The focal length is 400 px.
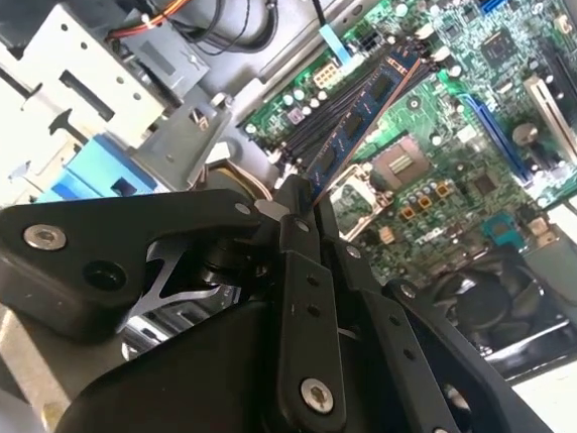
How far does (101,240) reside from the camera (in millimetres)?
76

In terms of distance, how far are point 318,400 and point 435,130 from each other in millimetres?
318

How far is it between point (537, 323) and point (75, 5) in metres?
0.367

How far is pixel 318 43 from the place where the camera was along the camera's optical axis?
12.46 inches

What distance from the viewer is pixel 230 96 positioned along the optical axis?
12.77 inches

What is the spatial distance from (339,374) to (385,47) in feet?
0.953

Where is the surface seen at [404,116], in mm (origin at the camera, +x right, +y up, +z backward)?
(97, 84, -333)

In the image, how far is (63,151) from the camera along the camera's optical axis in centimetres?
20.9

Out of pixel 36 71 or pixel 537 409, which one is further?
pixel 537 409

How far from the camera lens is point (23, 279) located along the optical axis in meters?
0.064

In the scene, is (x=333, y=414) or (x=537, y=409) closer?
(x=333, y=414)

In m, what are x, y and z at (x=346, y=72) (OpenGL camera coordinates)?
(0.045, 0.113, -0.309)

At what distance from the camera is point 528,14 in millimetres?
289

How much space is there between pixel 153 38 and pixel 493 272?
1.037 ft

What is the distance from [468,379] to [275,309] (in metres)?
0.048

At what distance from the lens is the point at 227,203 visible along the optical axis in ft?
0.362

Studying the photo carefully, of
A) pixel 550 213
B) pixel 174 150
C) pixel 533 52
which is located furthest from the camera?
pixel 550 213

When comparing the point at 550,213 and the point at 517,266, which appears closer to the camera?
the point at 517,266

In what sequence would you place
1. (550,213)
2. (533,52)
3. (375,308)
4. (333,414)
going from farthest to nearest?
(550,213), (533,52), (375,308), (333,414)

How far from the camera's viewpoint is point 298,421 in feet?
0.188

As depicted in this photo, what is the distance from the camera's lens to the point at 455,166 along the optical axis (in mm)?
354

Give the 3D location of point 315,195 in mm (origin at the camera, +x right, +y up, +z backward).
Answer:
(10, 8, -145)

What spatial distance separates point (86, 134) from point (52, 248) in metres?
0.156
